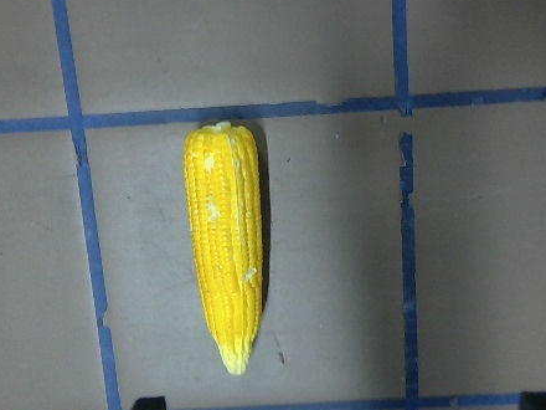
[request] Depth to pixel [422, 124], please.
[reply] 0.41 metres
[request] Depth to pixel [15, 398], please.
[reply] 0.47 metres
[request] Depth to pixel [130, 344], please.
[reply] 0.46 metres
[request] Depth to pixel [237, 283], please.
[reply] 0.40 metres
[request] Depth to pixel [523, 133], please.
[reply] 0.41 metres
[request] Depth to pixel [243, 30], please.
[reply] 0.40 metres
